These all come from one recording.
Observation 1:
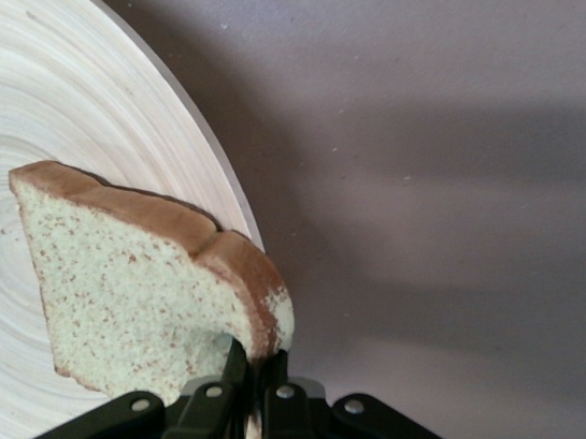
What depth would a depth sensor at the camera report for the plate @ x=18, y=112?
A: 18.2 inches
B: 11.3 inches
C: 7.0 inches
C
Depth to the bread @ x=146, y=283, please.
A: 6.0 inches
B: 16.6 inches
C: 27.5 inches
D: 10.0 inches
A
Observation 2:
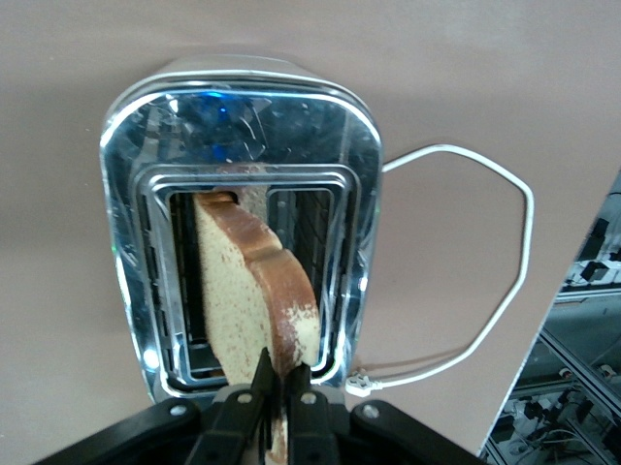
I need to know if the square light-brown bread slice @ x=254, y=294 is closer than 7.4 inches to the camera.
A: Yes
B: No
A
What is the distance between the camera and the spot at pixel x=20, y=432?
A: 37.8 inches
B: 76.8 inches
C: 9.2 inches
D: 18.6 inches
D
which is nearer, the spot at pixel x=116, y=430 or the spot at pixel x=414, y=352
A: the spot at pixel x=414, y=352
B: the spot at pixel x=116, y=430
B
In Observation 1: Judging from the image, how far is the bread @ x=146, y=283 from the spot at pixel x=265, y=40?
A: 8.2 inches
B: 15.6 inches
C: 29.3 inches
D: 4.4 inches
D
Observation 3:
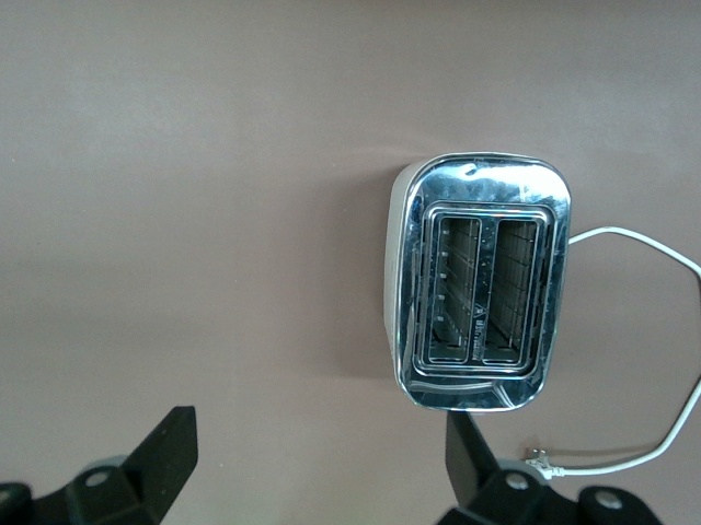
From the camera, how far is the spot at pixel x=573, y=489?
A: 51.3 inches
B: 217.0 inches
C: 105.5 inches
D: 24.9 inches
D
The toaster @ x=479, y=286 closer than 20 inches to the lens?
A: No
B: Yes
B
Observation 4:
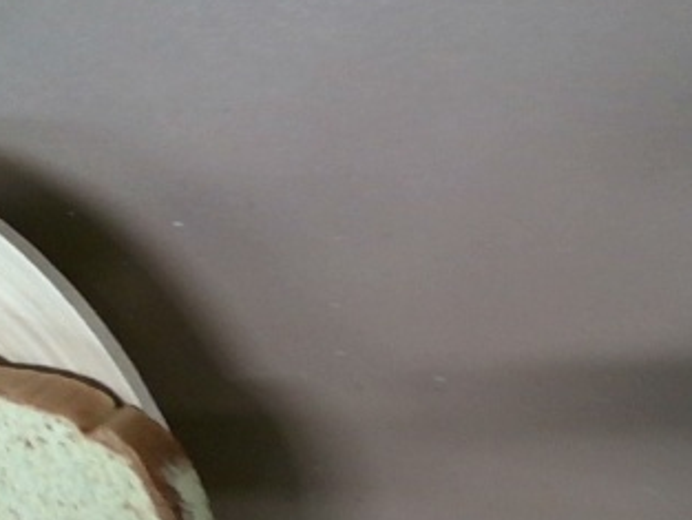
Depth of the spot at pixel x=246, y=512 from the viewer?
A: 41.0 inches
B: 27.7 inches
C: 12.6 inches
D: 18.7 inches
C
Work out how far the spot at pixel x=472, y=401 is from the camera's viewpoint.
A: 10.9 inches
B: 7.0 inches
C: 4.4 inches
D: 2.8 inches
A
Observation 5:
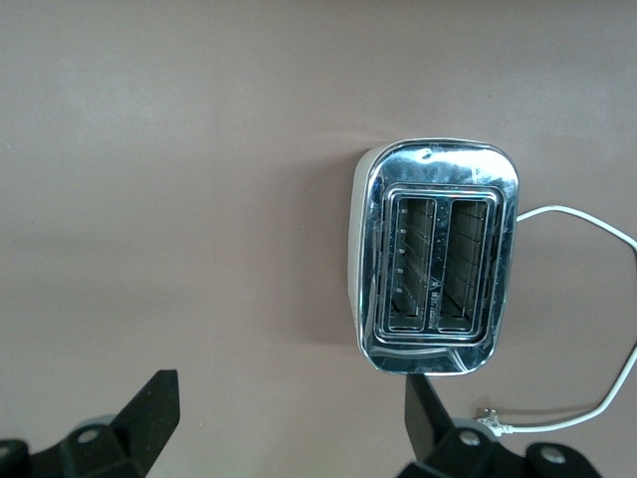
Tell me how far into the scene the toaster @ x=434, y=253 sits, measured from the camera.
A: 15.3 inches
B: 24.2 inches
A
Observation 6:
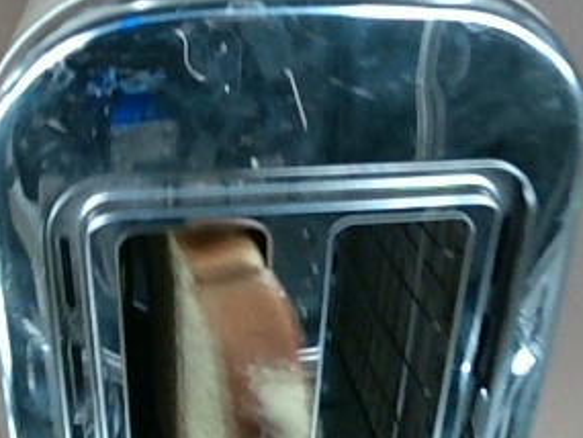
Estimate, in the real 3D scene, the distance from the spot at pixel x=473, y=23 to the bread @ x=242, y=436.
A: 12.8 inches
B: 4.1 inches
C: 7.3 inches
B
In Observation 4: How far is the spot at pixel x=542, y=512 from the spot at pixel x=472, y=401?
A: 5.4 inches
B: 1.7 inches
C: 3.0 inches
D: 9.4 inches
B
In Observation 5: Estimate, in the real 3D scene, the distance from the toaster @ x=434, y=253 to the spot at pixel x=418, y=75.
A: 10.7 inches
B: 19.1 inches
A
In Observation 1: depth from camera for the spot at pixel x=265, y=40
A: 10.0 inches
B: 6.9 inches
B
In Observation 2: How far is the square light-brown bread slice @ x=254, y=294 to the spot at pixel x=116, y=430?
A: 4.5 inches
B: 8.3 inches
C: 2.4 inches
C
